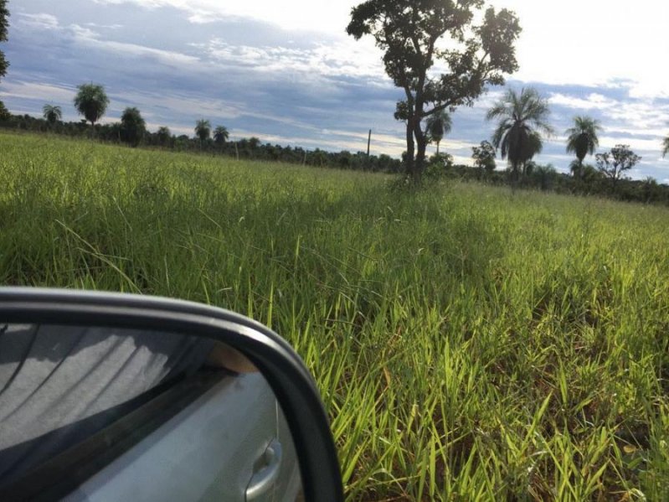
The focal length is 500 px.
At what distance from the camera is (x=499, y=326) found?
2882mm

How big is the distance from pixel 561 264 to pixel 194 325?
436 cm

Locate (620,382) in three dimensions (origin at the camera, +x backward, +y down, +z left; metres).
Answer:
(-2.50, 0.66, -1.42)

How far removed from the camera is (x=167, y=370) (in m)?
0.86

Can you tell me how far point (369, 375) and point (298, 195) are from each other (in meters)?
4.51

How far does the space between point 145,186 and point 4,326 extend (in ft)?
16.4

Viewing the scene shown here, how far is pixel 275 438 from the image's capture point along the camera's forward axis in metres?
0.96

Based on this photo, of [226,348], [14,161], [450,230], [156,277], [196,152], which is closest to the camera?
[226,348]

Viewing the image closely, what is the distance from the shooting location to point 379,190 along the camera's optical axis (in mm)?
9352

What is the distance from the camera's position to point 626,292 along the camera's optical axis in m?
3.93

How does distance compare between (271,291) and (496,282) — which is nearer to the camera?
(271,291)

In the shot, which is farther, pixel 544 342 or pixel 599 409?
pixel 544 342

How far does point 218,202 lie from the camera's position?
4780mm

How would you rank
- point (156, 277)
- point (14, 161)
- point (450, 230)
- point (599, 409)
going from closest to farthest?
point (599, 409) < point (156, 277) < point (450, 230) < point (14, 161)

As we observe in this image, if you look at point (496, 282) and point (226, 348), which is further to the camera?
point (496, 282)

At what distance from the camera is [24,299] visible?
53cm

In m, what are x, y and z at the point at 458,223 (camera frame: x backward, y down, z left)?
(-5.98, -0.33, -1.48)

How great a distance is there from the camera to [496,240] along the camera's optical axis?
208 inches

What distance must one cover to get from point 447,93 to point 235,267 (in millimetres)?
16230

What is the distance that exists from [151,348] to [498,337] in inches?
92.6

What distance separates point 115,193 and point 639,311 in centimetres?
457

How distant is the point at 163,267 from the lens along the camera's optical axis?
9.44ft

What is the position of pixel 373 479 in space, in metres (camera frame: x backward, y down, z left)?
(-1.73, 0.79, -0.13)
